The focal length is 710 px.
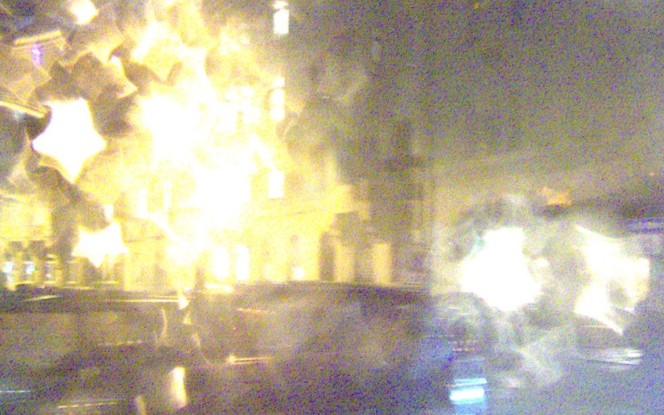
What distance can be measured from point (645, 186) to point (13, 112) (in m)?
13.3

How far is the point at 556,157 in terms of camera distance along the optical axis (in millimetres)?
21627

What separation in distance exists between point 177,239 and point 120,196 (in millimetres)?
9420

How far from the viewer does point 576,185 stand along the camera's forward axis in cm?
2110

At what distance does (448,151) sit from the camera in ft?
81.6

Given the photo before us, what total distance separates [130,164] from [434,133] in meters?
26.1

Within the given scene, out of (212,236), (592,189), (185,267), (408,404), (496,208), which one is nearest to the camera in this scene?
(408,404)

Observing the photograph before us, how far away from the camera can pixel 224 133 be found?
35544 millimetres

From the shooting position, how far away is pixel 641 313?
54.8 feet

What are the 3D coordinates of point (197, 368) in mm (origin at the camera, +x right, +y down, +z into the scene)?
(-870, 998, 4494)

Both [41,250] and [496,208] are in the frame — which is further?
[41,250]

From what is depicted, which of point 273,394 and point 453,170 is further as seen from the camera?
point 453,170

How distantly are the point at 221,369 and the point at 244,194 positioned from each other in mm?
35423

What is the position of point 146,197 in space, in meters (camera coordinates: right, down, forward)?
(-11.57, -0.65, 43.67)

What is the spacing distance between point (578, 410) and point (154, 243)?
37328 mm

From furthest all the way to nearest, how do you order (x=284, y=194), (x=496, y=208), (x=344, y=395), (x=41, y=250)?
(x=41, y=250)
(x=284, y=194)
(x=496, y=208)
(x=344, y=395)

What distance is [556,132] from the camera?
853 inches

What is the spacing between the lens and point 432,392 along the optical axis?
5832 mm

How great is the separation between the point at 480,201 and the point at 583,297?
4170mm

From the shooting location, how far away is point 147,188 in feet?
143

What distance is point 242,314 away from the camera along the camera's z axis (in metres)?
4.86

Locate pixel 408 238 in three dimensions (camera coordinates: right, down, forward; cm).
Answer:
(118, 49, 1184)
